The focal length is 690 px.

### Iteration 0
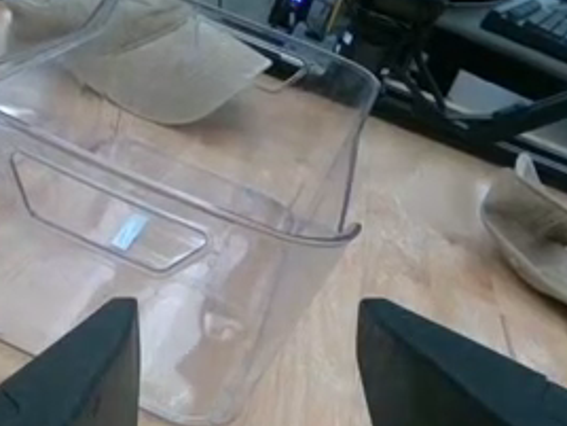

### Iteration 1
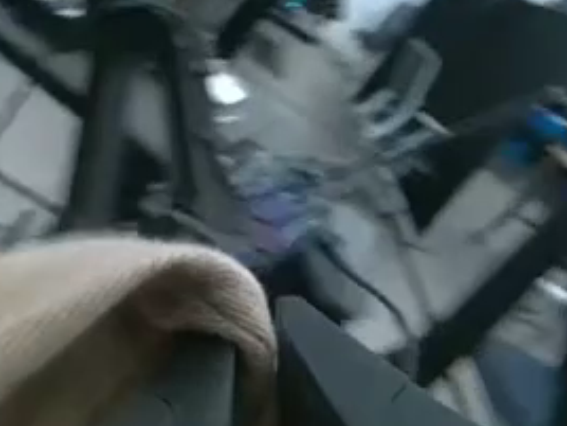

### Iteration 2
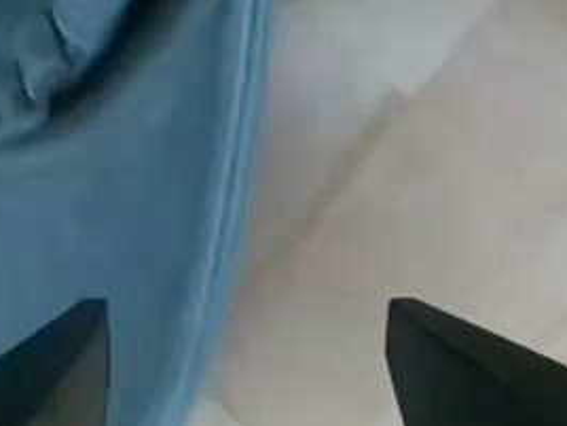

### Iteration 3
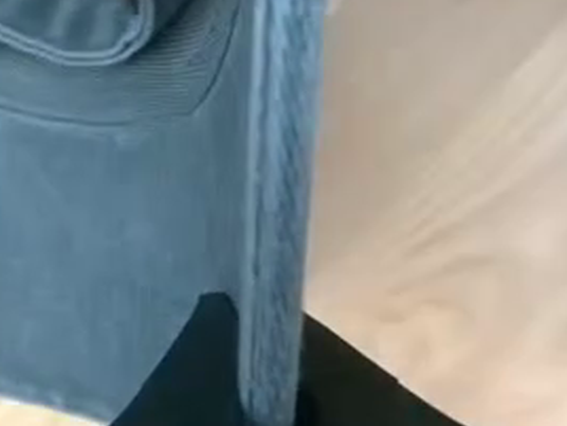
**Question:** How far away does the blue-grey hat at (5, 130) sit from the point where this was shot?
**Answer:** 17.0 centimetres

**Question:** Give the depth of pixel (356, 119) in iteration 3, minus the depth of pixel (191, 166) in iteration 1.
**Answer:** -37.7 centimetres

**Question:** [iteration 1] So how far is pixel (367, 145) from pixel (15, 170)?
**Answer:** 300.5 centimetres

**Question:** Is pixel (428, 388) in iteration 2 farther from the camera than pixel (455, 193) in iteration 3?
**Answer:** No

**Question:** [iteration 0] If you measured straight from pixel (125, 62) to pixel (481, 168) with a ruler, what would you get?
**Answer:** 37.0 centimetres

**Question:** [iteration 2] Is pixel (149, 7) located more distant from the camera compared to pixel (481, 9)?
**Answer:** No

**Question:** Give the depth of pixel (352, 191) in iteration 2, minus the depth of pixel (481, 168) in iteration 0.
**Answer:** -52.6 centimetres

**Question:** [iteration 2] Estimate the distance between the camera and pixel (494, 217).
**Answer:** 18.2 centimetres

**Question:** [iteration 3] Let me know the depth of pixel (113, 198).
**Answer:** 17.0 centimetres

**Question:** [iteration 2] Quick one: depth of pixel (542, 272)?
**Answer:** 18.4 centimetres

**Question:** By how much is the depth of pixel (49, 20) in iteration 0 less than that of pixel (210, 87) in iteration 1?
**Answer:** 10.3 centimetres

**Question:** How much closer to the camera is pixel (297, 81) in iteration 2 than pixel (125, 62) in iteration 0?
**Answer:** 34.5 centimetres

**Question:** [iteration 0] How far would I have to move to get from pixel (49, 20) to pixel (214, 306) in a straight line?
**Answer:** 33.5 centimetres

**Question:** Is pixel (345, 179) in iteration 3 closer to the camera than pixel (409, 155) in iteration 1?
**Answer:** Yes

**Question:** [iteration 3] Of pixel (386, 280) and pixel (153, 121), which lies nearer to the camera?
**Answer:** Pixel (153, 121)

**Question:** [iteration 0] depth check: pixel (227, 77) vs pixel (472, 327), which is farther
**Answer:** Pixel (227, 77)

